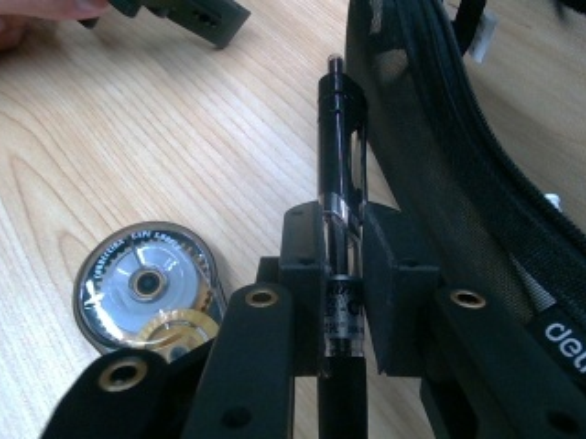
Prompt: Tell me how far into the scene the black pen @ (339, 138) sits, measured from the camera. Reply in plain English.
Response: Along the camera's viewing axis, the black pen @ (339, 138) is 5.1 in out.

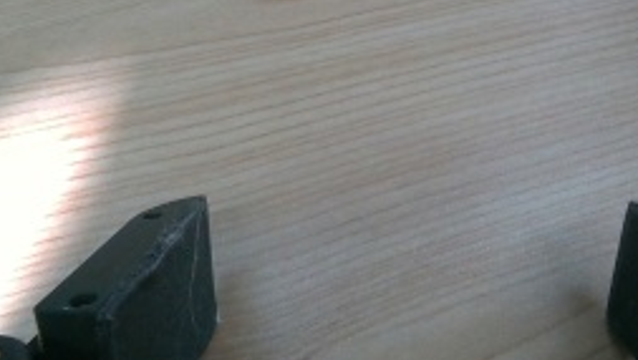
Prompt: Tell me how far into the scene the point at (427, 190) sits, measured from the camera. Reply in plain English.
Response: Along the camera's viewing axis, the point at (427, 190) is 4.5 in out.

